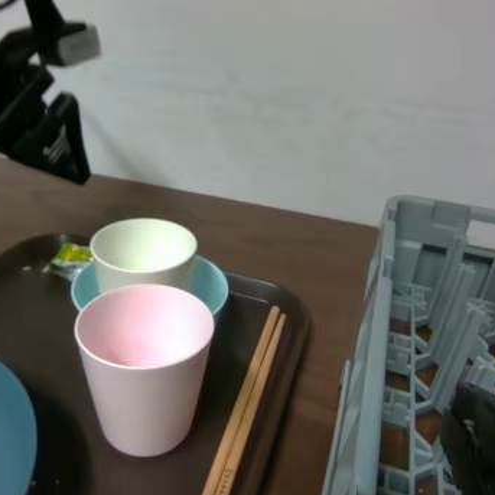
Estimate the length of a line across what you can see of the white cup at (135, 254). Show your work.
True size ~ 7.1 cm
Opposite edges: (93, 256), (195, 252)
Size in pixels = sqrt((195 - 93)**2 + (256 - 252)**2) = 102 px
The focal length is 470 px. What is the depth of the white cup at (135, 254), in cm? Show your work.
Depth = focal length * true size / size in pixels = 470 * 7.1 / 102 = 32.7 cm
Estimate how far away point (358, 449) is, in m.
0.17
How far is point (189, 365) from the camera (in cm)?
24.0
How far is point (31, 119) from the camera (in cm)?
33.7
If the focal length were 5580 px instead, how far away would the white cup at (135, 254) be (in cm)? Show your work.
Depth = focal length * true size / size in pixels = 5580 * 7.1 / 102 = 388.4 cm
